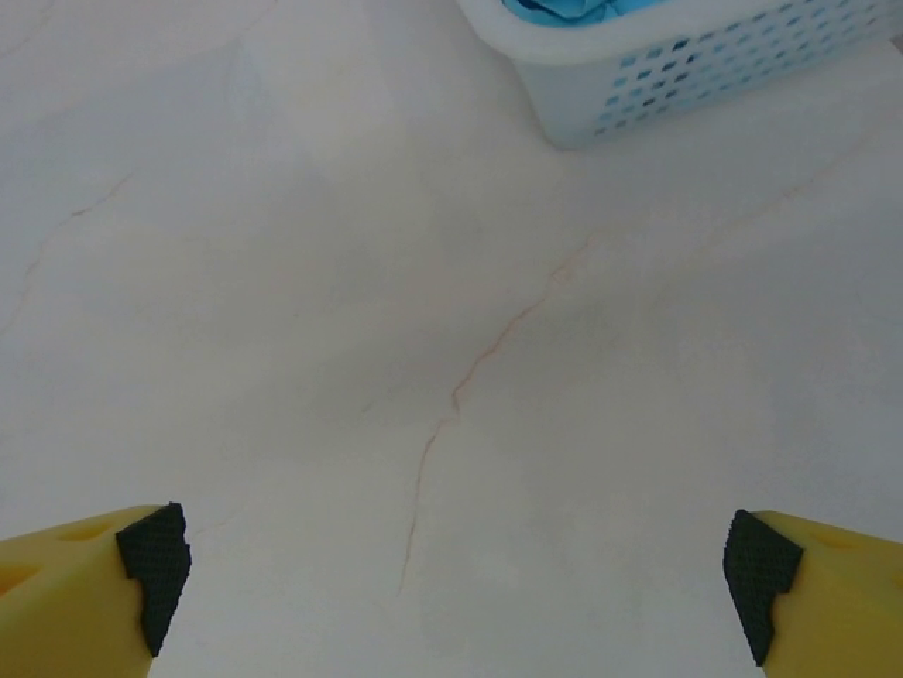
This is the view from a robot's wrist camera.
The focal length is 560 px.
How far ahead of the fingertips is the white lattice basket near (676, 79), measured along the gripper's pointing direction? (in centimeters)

19.3 cm

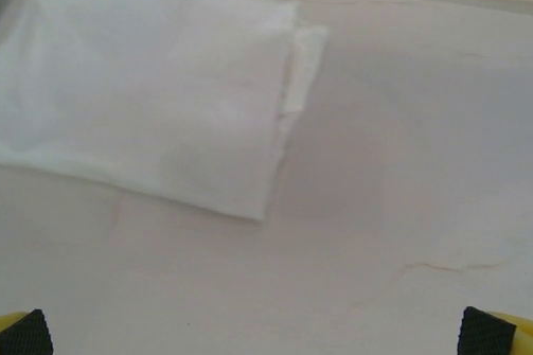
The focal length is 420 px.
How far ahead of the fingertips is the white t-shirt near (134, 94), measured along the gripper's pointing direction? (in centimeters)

29.8 cm

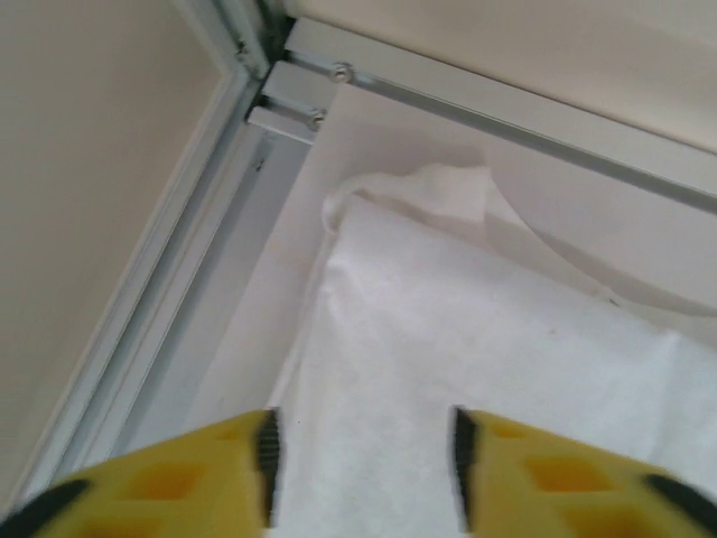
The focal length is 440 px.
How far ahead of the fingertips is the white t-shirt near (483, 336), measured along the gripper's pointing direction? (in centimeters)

9.5 cm

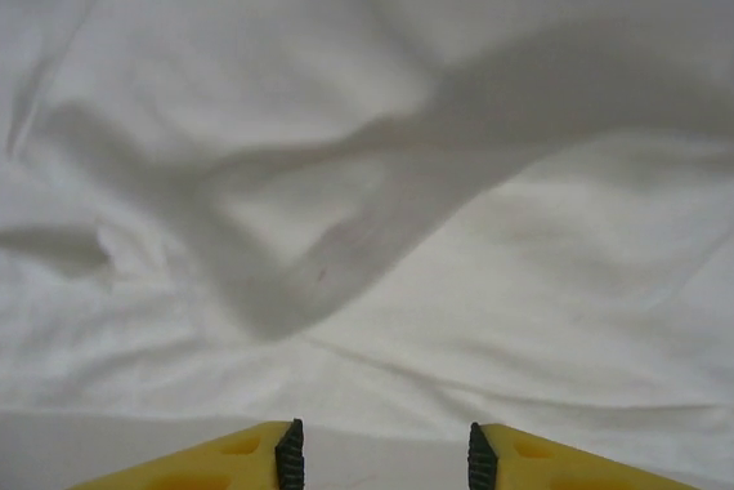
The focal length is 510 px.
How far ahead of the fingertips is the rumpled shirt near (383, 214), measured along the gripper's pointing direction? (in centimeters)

8.0 cm

